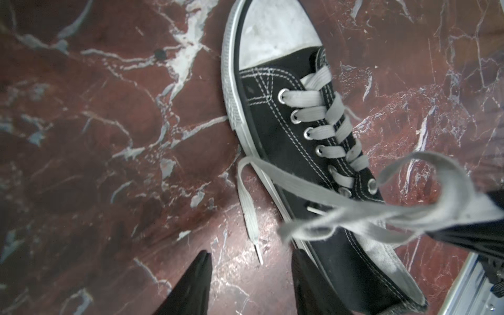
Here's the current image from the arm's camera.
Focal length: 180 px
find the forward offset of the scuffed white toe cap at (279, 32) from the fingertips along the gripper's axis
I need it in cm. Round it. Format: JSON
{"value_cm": 8}
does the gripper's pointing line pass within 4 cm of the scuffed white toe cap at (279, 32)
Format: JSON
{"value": false}
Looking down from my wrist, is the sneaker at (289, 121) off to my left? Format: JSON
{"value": false}
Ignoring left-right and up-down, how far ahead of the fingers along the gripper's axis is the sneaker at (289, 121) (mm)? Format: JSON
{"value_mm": 68}
